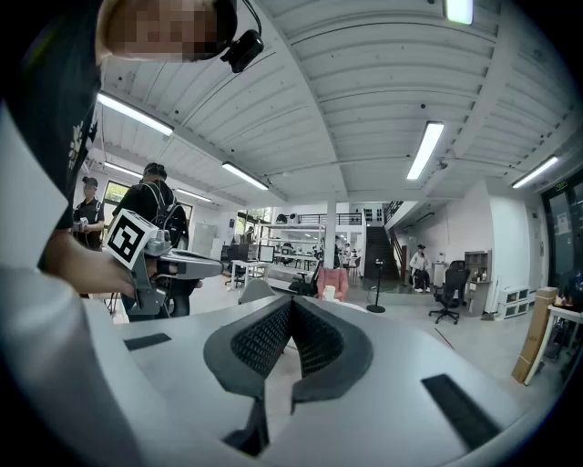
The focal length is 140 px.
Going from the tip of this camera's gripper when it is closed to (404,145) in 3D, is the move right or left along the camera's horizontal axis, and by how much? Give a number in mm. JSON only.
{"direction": "right", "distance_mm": 1755}

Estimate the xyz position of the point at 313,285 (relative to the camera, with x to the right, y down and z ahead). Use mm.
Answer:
(417, 1070, 2582)

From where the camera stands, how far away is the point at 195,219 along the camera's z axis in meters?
5.197

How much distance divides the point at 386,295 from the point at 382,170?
2909mm

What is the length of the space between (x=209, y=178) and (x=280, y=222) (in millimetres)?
2512

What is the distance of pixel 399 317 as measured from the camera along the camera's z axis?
2.058 m

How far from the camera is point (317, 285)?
2623mm

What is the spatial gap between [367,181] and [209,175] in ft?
13.393

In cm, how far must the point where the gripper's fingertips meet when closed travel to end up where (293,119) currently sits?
214.7

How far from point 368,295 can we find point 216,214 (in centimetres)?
650.4

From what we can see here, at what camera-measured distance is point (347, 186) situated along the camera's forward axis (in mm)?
3341

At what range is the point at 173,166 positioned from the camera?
9.054ft

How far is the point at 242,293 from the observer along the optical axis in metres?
1.489

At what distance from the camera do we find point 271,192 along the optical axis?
3947 mm

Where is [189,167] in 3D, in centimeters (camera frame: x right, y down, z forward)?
(-263.2, -160.1, 286.0)

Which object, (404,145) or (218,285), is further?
(218,285)

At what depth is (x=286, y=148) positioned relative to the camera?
221.1 cm

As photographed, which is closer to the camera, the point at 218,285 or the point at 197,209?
the point at 218,285

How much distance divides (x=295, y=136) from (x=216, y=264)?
2276mm

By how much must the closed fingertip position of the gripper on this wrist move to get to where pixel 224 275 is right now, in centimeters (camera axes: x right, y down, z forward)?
(-248.0, 158.5, 453.5)

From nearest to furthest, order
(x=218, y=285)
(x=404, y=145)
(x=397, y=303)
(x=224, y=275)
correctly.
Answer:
1. (x=404, y=145)
2. (x=397, y=303)
3. (x=218, y=285)
4. (x=224, y=275)

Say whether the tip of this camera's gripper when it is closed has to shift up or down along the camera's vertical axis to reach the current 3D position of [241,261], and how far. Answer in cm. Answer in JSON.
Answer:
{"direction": "down", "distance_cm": 76.1}

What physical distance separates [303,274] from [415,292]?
2.974 meters

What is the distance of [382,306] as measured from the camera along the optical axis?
271.2 cm

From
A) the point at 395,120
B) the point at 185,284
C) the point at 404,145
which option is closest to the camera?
the point at 185,284

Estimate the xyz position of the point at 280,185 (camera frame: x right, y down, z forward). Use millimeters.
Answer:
(-348, -1259, 3784)

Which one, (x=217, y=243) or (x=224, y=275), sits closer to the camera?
(x=224, y=275)
